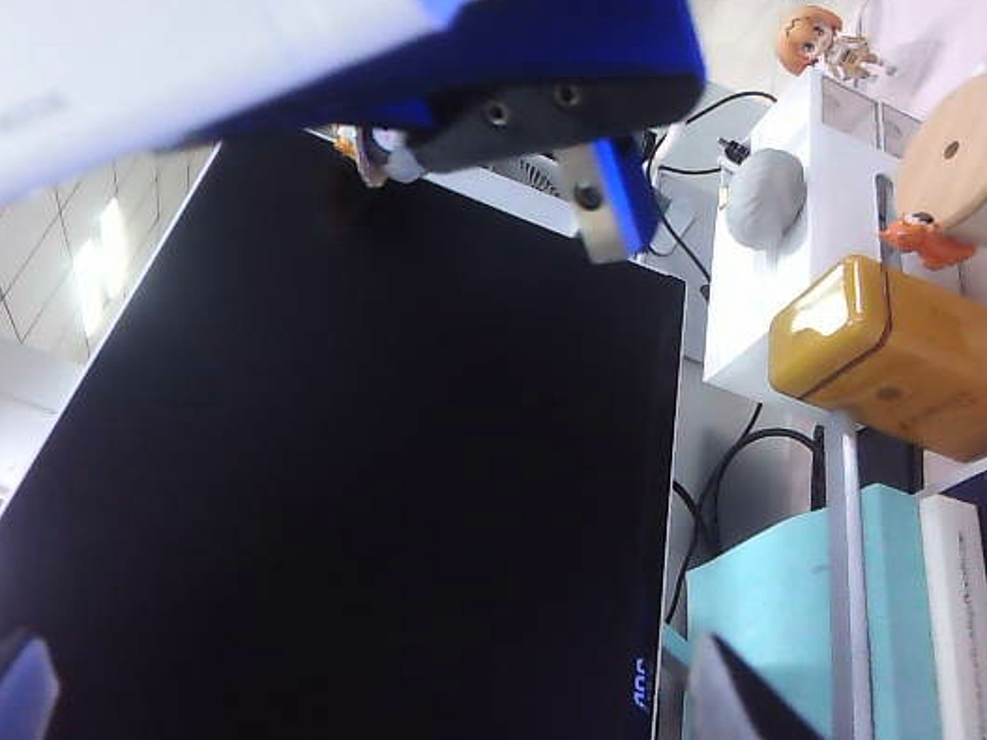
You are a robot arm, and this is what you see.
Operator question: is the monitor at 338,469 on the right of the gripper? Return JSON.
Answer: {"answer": false}
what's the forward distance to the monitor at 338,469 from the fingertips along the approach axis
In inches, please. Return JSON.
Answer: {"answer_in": 10.5}
